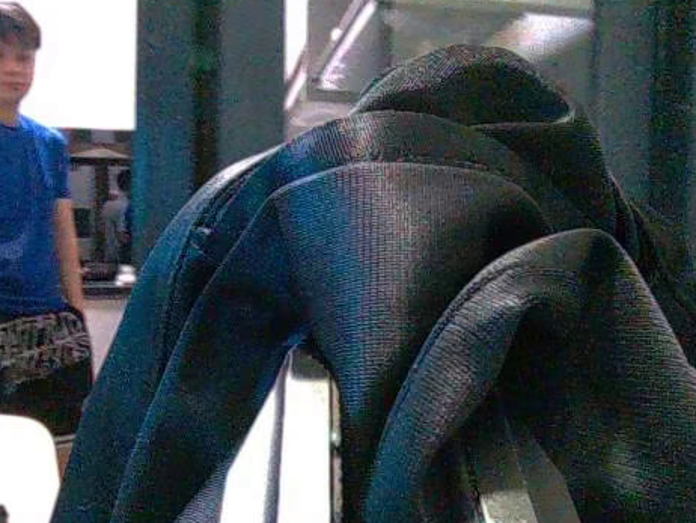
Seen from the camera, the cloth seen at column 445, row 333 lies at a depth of 7 centimetres.
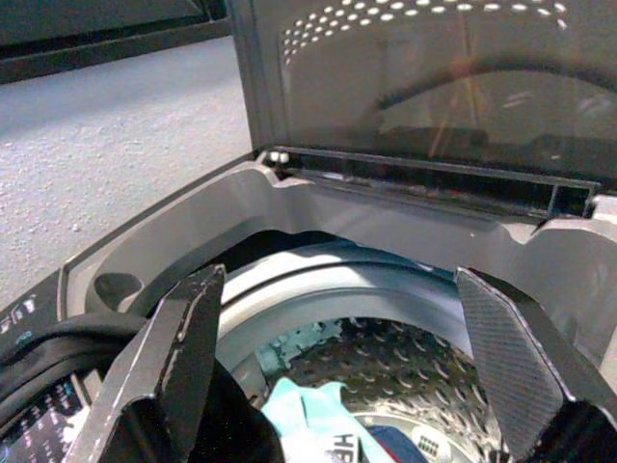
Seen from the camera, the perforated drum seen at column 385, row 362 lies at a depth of 53 centimetres.
